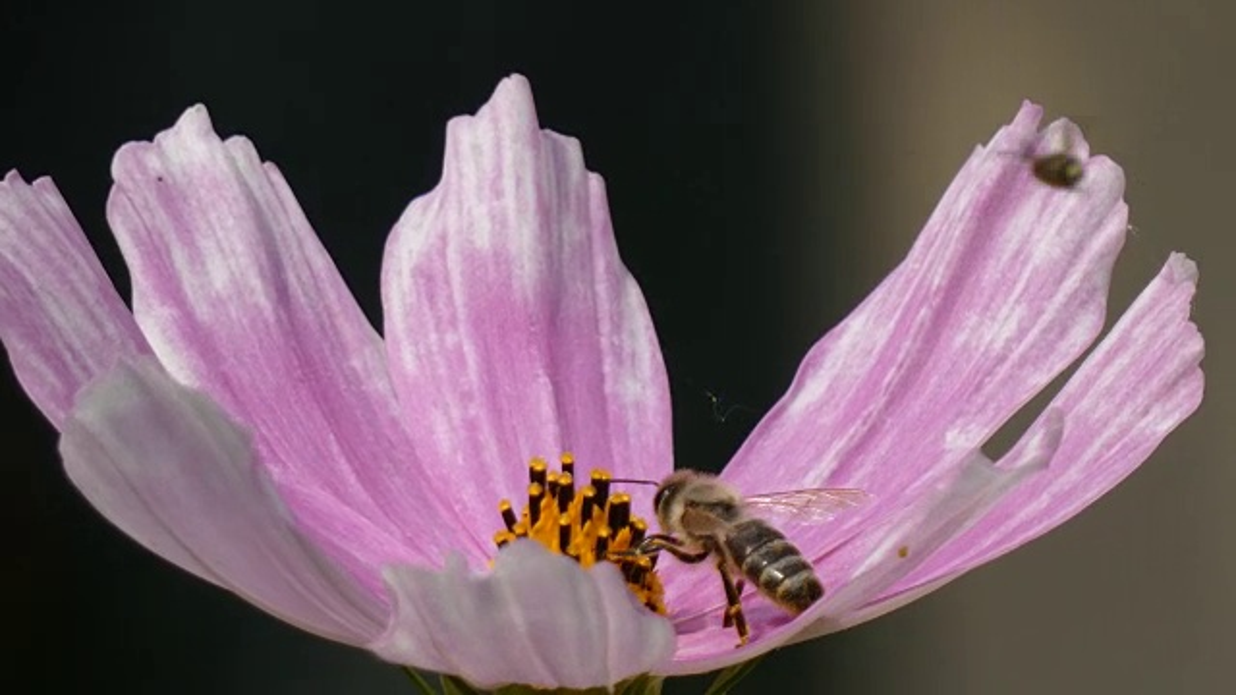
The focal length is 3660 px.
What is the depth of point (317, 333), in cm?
24.3
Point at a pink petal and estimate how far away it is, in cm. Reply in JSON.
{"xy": [271, 334], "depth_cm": 23.8}
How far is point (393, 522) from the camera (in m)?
0.235
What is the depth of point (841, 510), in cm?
23.1
